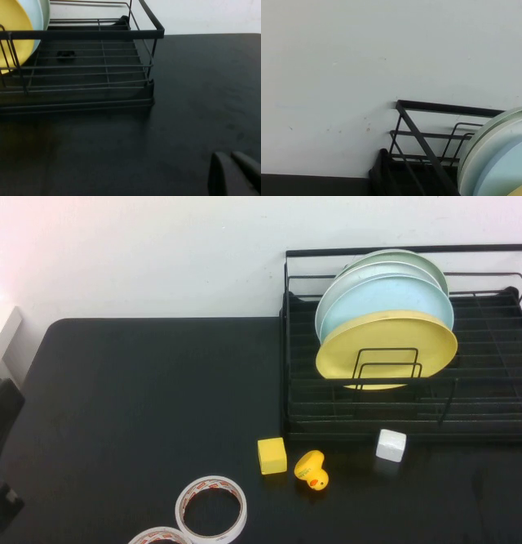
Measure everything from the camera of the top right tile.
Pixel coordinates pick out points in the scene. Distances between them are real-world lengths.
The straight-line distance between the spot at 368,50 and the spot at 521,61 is 24.2 cm.
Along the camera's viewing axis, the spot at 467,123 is 77.5 cm out.
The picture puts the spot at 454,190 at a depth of 55.2 cm.
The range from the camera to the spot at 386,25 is 64.0 cm.
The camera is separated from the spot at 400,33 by 65.1 cm.
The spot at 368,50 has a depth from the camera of 65.1 cm.
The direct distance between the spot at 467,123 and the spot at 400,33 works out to 21.0 cm.
